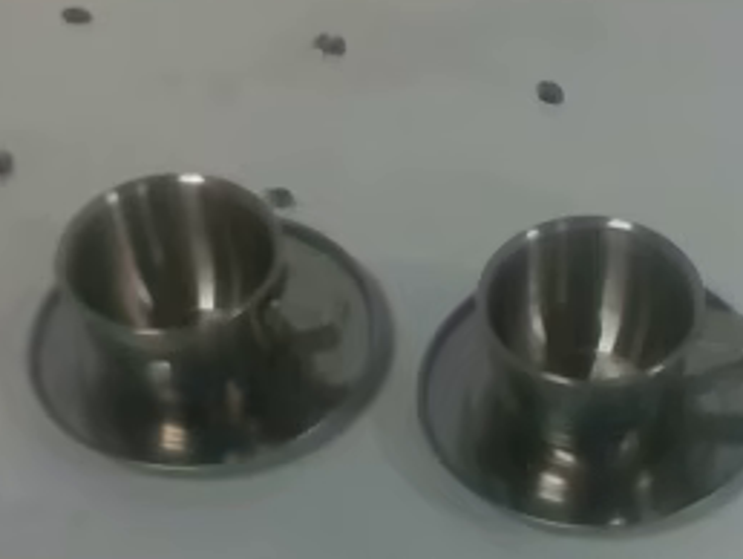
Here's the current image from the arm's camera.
Q: Any idea how wide the cup at <600, 329> is (cm)? Roughly is fine.
A: 6
